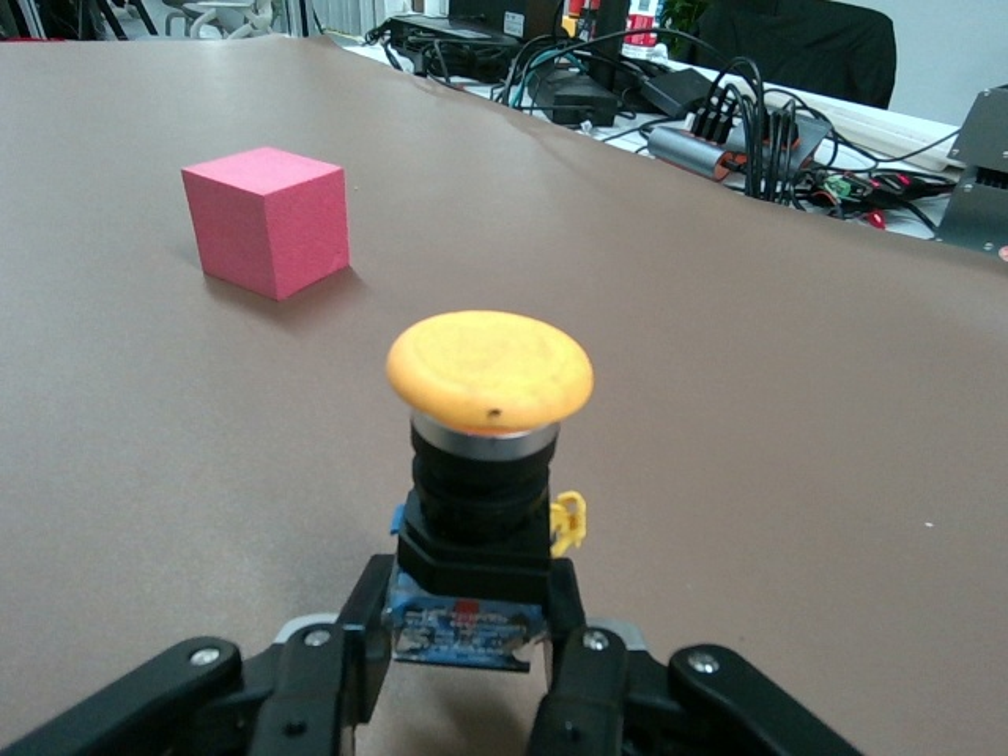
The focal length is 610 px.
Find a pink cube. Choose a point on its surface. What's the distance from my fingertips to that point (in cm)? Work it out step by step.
Where the fingertips would meet: at (470, 615), depth ~ 16.4 cm
Pink cube: at (268, 208), depth ~ 30.0 cm
Ahead = object depth - fingertip depth = 30.0 - 16.4 = 13.6 cm
Right of the fingertips ~ -10.8 cm
Down from the fingertips ~ -14.9 cm
Straight-line distance = sqrt(ahead**2 + right**2 + down**2) = sqrt(13.6**2 + (-10.8)**2 + (-14.9)**2) = 22.9 cm
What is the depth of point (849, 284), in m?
0.412
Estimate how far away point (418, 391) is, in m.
0.106
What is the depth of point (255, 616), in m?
0.181
